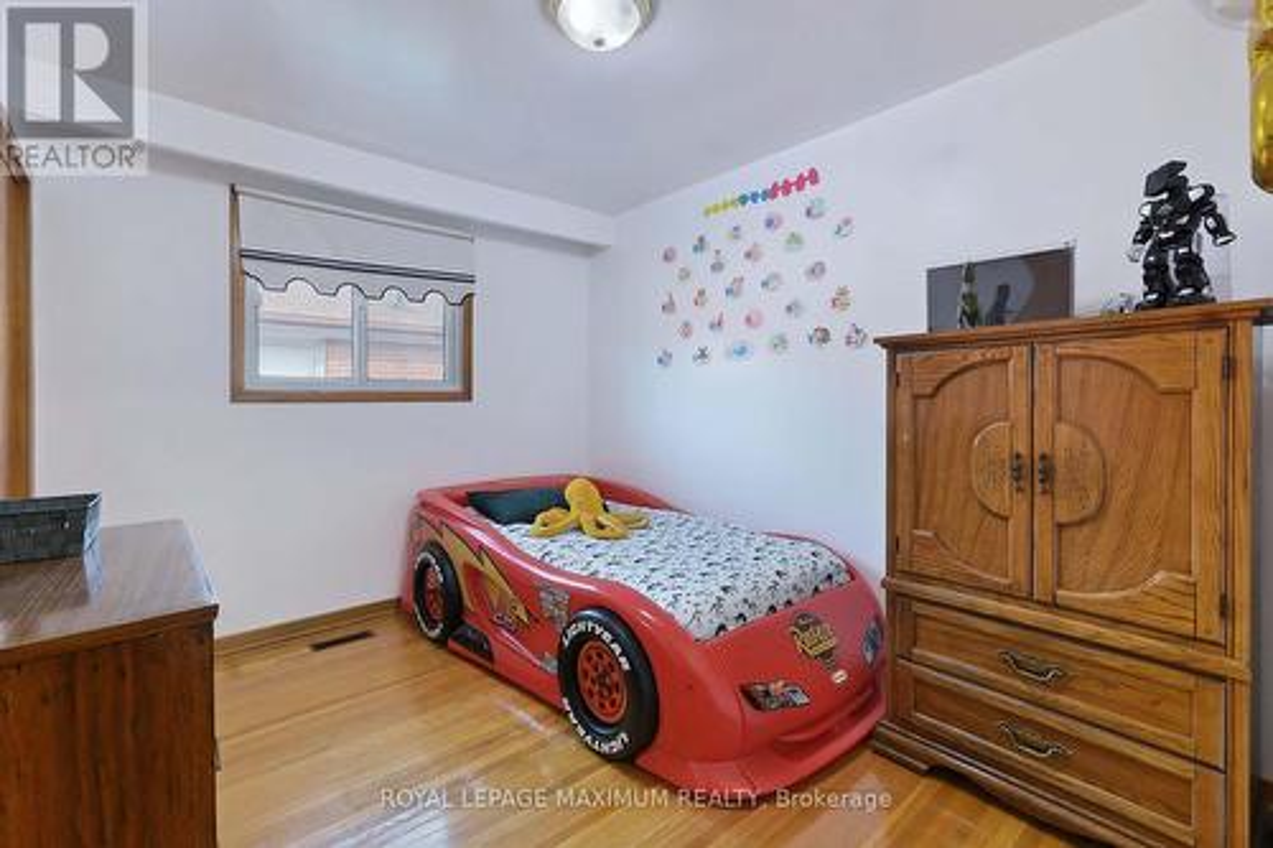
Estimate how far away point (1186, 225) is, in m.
1.507
